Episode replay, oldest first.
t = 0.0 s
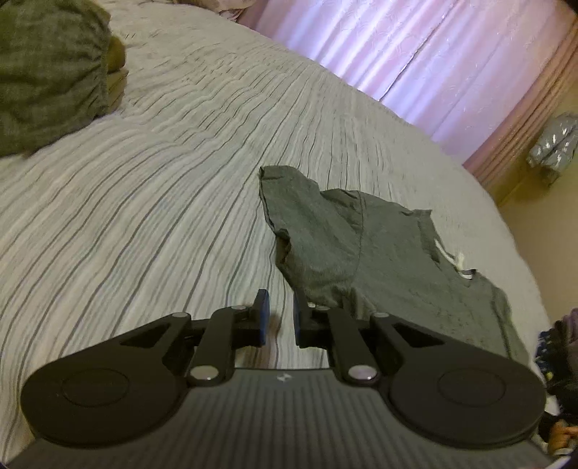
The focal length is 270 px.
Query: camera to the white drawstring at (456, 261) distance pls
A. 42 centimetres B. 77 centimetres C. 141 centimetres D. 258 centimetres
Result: A
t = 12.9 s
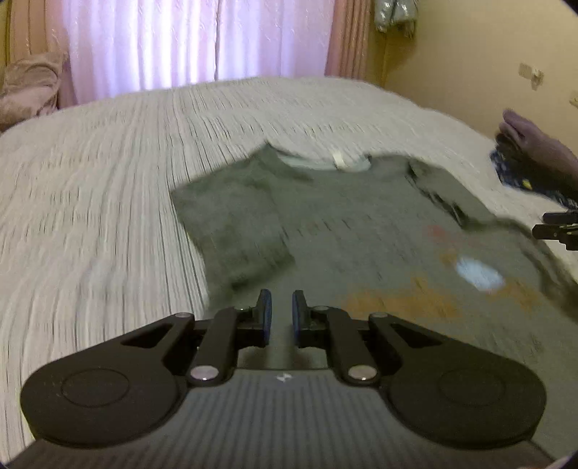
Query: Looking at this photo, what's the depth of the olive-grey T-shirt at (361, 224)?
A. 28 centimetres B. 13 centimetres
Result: A
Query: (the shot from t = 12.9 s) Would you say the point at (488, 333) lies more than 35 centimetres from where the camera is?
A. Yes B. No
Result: B
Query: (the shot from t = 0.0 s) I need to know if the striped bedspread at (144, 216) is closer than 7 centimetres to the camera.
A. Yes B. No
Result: B
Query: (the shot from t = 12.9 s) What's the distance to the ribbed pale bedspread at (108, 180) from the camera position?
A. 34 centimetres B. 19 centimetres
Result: A
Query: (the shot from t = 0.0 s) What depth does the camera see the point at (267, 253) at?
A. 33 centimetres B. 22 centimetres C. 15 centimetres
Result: B
